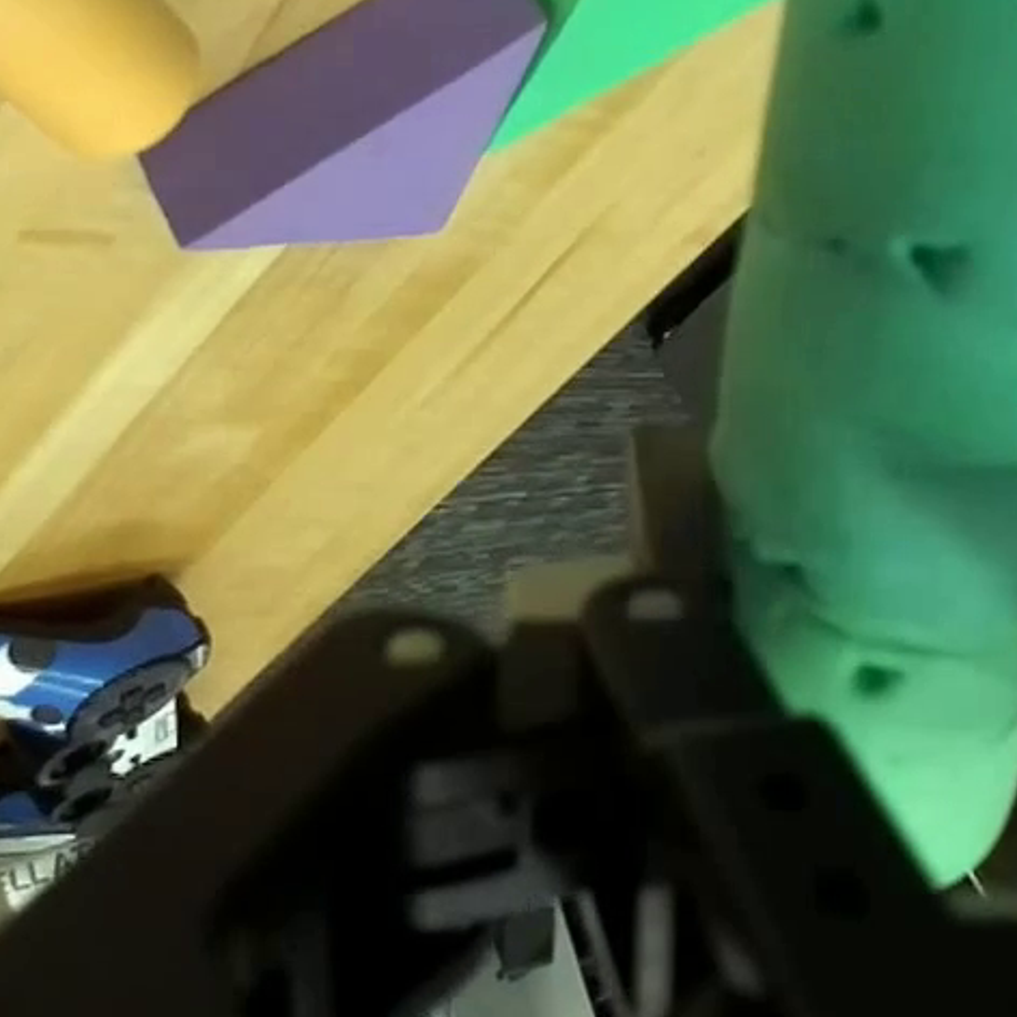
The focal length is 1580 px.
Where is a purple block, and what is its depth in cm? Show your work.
Location: (322, 151)
Endpoints: (186, 246), (546, 25)
Size in pixels = √((546 − 186)² + (246 − 25)²) = 422 px
Physical size ≈ 10.1 cm
Depth = focal length × physical size ÷ size in pixels = 1580 × 10.1 ÷ 422 = 37.8 cm
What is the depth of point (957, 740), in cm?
14.6
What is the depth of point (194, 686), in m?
0.645
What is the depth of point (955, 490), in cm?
12.9
